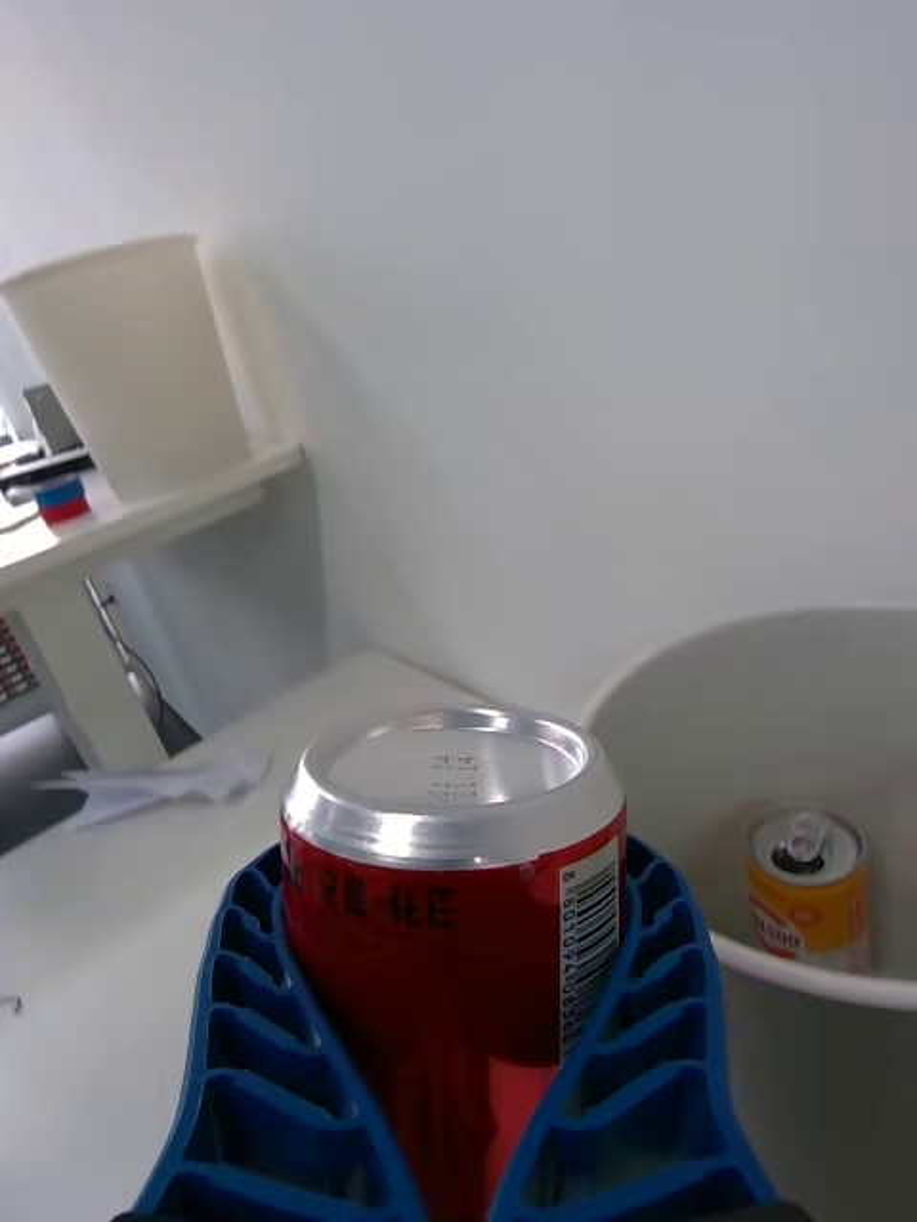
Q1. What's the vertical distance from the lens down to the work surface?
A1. 414 mm

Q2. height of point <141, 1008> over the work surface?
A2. 0 mm

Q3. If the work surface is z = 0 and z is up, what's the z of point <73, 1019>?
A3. 0 mm

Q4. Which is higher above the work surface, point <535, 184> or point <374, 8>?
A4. point <374, 8>

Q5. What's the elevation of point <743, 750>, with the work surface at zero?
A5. 160 mm

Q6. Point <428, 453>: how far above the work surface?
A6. 263 mm

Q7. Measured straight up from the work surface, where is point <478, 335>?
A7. 352 mm

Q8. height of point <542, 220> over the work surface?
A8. 411 mm

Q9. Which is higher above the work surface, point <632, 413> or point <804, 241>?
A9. point <804, 241>

